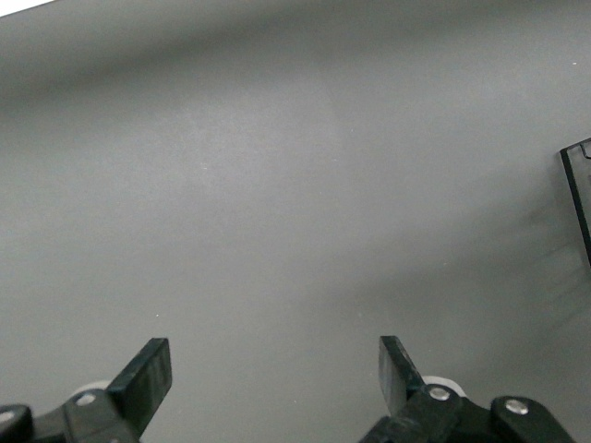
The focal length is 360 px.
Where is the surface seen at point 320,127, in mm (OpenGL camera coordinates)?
(34, 149, -545)

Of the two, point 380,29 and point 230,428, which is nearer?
point 380,29

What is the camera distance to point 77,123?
54.5 centimetres

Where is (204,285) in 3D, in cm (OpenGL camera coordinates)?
(-15.0, -9.6, -57.3)

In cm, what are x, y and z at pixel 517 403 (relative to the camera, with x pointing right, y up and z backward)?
(5.9, -4.8, -9.6)

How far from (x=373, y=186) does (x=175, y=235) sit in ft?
1.046

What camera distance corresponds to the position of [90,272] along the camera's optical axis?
1.872 ft

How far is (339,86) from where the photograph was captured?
53.8 cm

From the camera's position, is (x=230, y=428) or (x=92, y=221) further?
(x=230, y=428)

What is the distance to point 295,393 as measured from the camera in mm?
592

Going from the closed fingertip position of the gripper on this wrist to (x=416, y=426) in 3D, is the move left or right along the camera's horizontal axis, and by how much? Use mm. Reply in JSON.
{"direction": "right", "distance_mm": 40}

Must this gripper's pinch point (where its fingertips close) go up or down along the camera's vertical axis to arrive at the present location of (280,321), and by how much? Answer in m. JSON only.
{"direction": "down", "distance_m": 0.093}

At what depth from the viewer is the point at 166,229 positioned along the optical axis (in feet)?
1.847

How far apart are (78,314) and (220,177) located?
324mm

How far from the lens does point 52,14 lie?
1.733 feet

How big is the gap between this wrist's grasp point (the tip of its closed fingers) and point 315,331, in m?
0.433

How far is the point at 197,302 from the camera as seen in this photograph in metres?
0.576

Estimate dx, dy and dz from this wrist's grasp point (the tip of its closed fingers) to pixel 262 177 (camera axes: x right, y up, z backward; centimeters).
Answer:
(-4.5, 13.6, -39.0)

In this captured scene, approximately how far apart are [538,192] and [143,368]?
2.024 ft

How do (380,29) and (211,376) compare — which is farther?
(211,376)

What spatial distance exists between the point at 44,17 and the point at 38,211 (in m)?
0.292

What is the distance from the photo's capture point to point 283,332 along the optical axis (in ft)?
1.907

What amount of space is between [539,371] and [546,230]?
0.235 metres

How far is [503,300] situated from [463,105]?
1.037 feet

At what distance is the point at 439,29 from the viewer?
528 mm
